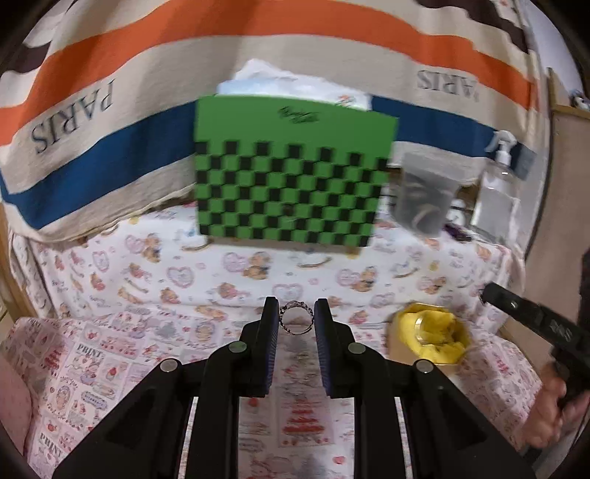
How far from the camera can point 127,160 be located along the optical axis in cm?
18.1

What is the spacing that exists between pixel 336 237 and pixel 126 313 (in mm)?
316

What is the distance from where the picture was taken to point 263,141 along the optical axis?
168mm

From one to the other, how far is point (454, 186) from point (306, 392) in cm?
31.1

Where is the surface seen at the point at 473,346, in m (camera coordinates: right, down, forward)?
(0.238, 0.134, 0.206)

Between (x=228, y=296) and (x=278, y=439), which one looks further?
(x=228, y=296)

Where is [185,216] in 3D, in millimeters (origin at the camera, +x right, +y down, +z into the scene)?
(-124, -33, 238)

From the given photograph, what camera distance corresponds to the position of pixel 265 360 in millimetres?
74

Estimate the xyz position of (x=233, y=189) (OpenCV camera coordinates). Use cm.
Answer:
(-5.2, -4.9, 18.8)

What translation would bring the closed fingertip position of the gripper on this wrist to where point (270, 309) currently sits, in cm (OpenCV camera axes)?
(-1.1, -0.3, -2.2)

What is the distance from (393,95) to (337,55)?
96mm

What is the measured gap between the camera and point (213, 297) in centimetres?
26.3

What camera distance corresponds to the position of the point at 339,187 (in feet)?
0.63

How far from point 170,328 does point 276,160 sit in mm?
250

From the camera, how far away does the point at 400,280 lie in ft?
0.92

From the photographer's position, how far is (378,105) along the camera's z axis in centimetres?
25.5

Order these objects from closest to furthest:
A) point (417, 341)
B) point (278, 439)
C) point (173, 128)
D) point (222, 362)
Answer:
point (222, 362), point (278, 439), point (173, 128), point (417, 341)

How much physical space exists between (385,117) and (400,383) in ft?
0.63

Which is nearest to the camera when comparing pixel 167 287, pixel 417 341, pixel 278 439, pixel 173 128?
pixel 278 439

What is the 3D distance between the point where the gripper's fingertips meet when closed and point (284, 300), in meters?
0.14

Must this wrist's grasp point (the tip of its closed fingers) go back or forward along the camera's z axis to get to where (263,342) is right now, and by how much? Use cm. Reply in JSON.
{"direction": "back", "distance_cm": 4.7}

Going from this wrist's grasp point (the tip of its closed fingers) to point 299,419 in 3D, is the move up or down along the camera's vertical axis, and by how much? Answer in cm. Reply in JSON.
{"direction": "down", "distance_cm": 13.8}

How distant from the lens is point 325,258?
0.25 m

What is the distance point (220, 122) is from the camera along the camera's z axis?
0.16m

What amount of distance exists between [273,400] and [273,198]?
0.656 feet

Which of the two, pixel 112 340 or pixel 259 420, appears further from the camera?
pixel 112 340

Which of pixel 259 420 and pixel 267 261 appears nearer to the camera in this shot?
pixel 259 420
